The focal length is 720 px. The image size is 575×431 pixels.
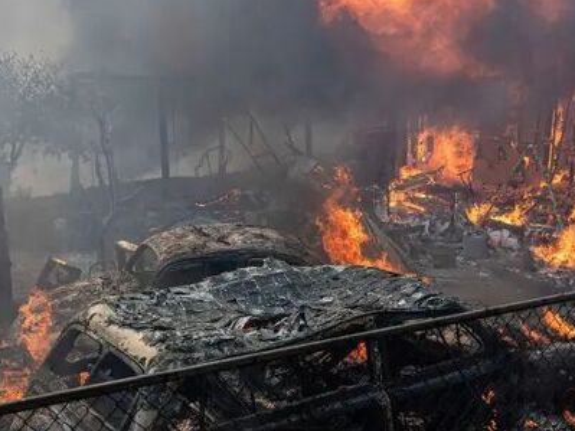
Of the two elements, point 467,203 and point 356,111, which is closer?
point 467,203

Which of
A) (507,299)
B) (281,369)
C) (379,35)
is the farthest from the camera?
(379,35)

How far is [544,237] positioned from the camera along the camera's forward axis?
17.0 m

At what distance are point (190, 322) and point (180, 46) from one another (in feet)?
71.1

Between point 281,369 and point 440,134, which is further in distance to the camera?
point 440,134

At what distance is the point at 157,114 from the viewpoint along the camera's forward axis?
82.4ft

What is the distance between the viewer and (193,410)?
4414 mm

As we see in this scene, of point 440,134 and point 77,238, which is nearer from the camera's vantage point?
point 77,238

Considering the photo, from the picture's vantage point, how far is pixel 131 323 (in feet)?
17.4

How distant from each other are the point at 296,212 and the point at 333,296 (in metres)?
11.7

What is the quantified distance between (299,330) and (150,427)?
1.24 meters

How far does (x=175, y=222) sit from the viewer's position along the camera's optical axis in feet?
63.0

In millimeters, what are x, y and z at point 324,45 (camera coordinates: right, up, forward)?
(1341, 5776, 24806)

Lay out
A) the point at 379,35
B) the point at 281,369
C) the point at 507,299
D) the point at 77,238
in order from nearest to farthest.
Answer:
the point at 281,369
the point at 507,299
the point at 77,238
the point at 379,35

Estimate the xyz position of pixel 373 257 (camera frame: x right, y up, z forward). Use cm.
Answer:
(181, -87, 1479)

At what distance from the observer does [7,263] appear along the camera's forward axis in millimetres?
13164

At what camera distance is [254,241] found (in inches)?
339

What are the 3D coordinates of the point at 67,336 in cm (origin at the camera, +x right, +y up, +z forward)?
(-164, -93, 575)

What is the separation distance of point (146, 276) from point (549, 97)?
57.2 feet

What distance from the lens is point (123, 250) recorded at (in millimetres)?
12668

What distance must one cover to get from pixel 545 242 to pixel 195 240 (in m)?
10.9

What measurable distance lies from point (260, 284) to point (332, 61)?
776 inches

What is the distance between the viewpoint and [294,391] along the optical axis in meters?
4.71
